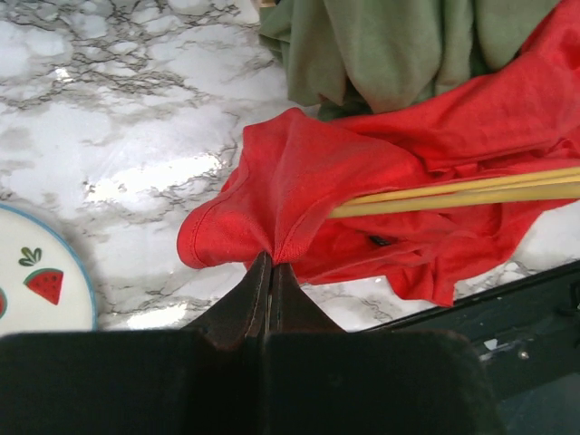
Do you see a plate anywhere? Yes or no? yes
